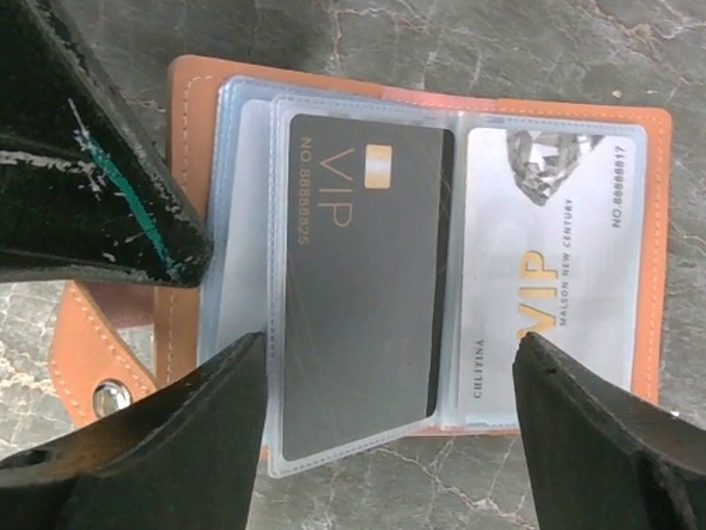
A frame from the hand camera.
<question>Give an estimate of the overall length of the dark grey credit card @ x=369, y=167.</question>
<answer>About 83 millimeters</answer>
<question>Looking at this photo, is the white credit card @ x=556, y=182 or the dark grey credit card @ x=369, y=167 farther from where the picture was taken?</question>
<answer>The white credit card</answer>
